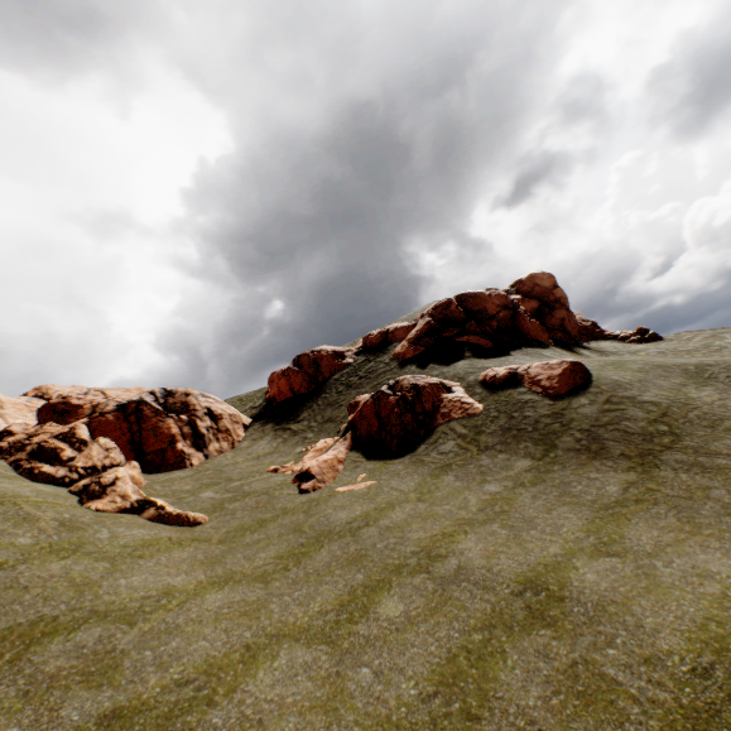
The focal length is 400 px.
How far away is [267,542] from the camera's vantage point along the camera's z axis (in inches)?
513

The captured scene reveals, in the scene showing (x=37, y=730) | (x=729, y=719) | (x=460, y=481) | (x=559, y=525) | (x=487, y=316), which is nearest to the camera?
(x=729, y=719)

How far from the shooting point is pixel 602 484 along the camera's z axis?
41.8 feet

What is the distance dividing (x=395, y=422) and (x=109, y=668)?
571 inches

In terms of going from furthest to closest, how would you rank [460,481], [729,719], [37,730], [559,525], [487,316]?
[487,316], [460,481], [559,525], [37,730], [729,719]

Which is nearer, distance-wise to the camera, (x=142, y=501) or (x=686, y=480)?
(x=686, y=480)

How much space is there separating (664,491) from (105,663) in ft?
47.5

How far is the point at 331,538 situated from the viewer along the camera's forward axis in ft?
41.4

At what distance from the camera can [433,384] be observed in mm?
21745

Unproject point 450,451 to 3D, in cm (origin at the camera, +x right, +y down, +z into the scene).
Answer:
(371, 381, 1758)

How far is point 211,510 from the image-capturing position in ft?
53.6

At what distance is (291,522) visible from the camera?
14.3m

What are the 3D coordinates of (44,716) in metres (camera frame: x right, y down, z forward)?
(-5.52, 6.06, 6.87)

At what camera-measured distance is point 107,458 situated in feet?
60.9

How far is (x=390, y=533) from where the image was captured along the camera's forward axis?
12.3 metres

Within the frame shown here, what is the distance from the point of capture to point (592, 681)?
6395 mm

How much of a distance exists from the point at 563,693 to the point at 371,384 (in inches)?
859

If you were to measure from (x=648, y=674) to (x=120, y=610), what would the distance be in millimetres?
10716

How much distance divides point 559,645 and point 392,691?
309cm

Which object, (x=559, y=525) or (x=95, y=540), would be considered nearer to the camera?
(x=559, y=525)

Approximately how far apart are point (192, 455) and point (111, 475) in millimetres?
8693

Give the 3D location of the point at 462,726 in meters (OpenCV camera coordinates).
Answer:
(1.50, 5.60, 6.12)

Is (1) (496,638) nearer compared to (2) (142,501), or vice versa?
(1) (496,638)
